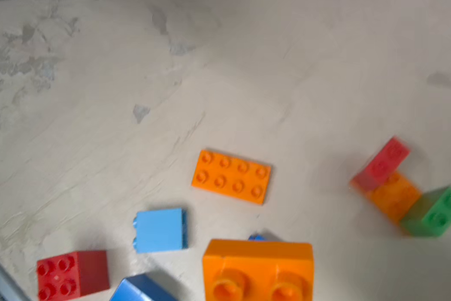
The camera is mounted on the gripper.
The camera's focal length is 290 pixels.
**How long is the long orange lego brick at 231,176 in actual size?
[A] 1.5 inches [B] 2.5 inches**
B

